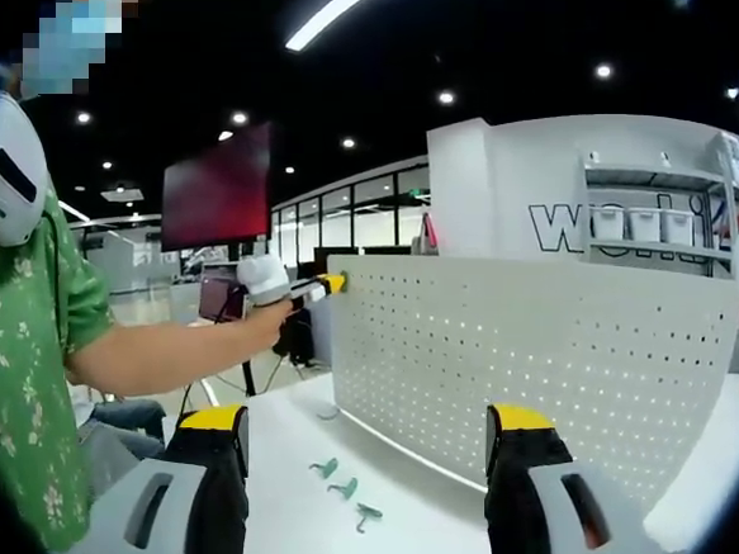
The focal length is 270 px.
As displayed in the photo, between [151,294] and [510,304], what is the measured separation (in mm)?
6319

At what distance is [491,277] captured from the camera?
12.14 inches

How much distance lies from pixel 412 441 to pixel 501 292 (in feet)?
1.050

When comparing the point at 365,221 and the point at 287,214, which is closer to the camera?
the point at 365,221

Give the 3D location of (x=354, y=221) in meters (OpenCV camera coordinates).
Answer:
(-0.281, -1.037, 4.902)

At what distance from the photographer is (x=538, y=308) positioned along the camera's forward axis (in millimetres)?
264

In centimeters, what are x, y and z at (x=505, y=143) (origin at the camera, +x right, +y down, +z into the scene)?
(146.5, -145.0, 237.1)

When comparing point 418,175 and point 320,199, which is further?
point 320,199

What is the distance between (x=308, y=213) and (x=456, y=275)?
5.651 m

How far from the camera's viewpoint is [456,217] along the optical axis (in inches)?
103.32

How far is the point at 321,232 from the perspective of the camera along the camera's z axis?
540.4 centimetres

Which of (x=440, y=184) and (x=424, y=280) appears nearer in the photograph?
(x=424, y=280)

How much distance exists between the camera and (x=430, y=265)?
1.236ft

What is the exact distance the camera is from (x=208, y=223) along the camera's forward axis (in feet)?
2.403

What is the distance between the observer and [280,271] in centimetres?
40.4

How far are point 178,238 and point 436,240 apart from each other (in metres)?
2.495

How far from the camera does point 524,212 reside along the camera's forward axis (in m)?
2.327

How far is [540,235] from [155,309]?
6.654 meters

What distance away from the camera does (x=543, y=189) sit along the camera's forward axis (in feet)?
7.040

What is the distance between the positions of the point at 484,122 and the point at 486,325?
2.902 m

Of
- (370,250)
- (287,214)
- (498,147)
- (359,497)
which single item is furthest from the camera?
(287,214)

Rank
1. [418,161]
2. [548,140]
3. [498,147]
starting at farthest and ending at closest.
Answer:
[418,161] → [498,147] → [548,140]

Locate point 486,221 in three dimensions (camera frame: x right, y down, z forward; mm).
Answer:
(1134, -548, 2397)
